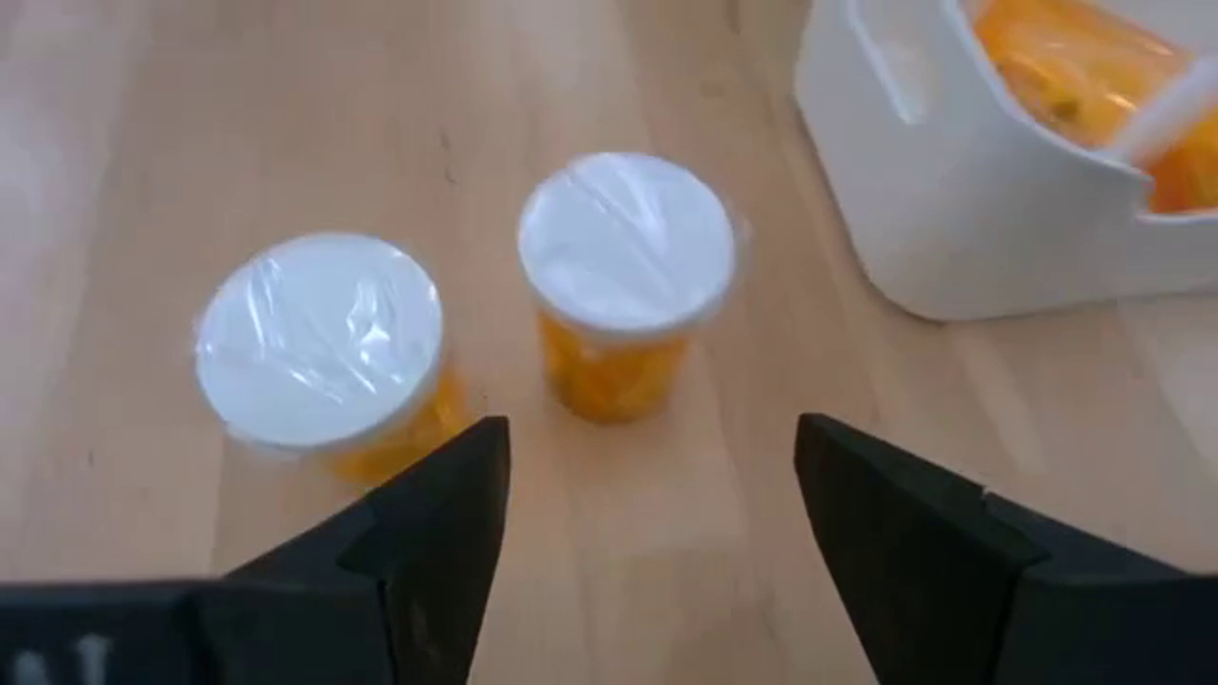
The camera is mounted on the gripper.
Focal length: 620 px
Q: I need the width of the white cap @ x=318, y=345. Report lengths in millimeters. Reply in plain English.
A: Width-wise, the white cap @ x=318, y=345 comes in at 44 millimeters.
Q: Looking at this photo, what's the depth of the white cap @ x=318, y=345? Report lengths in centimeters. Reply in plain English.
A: The distance between the lens and the white cap @ x=318, y=345 is 11.4 centimeters.
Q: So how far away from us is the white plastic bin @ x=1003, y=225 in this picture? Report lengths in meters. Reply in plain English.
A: From where the picture was taken, the white plastic bin @ x=1003, y=225 is about 0.152 meters away.
